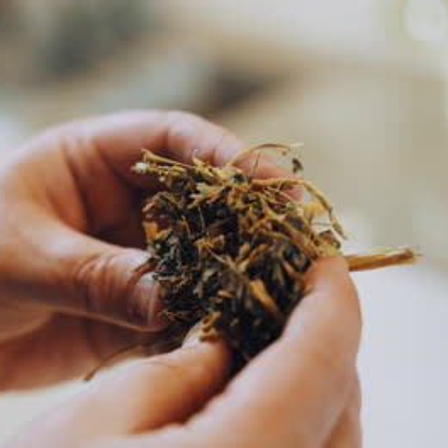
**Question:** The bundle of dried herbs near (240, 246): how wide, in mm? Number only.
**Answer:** 73

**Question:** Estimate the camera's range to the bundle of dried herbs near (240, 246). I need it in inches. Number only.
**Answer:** 16.2

